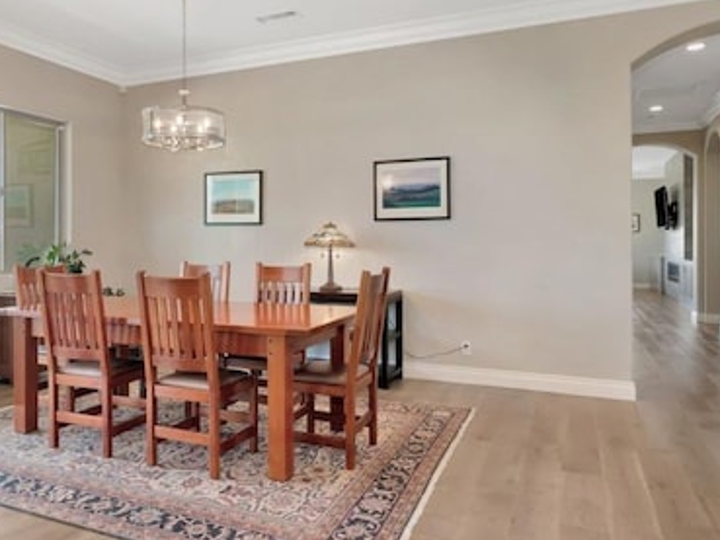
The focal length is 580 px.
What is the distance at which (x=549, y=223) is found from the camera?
14.9 ft

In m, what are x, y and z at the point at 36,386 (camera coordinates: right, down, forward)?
(-1.94, 0.70, 3.29)

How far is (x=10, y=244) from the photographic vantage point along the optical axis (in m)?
4.75

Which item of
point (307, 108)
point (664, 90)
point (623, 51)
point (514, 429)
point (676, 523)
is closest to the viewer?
point (676, 523)

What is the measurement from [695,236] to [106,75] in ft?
26.2

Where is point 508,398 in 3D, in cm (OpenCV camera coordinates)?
(105, 93, 434)

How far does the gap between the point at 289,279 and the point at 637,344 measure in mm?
4745

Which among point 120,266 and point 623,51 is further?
point 120,266

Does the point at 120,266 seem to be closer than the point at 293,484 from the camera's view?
No

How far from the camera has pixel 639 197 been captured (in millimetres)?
14648

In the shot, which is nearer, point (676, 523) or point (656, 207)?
point (676, 523)

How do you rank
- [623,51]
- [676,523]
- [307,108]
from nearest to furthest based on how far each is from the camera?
[676,523] < [623,51] < [307,108]

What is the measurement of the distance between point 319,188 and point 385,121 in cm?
82

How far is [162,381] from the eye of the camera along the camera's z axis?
2841mm

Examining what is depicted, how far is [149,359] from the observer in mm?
2761

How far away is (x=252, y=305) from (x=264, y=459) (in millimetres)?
936

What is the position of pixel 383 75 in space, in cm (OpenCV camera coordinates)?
(18, -166, 491)

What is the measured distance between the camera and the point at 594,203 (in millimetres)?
4437

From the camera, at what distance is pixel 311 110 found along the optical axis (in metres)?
5.14

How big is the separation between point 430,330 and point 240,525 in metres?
2.84

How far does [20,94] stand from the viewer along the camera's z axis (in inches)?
185

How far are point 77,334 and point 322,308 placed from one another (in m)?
1.35

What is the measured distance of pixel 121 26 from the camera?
459cm
